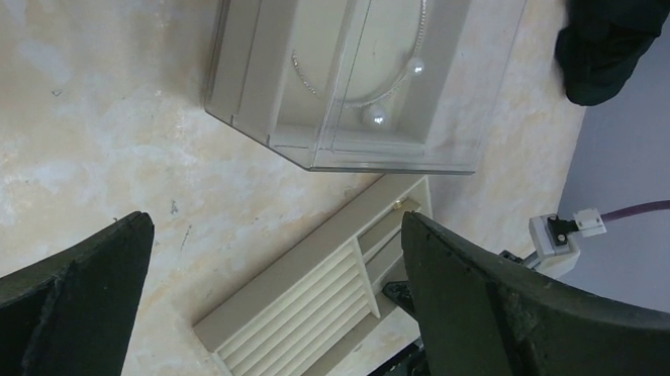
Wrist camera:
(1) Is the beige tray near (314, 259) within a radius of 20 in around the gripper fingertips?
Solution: Yep.
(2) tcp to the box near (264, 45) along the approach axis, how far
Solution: 102 mm.
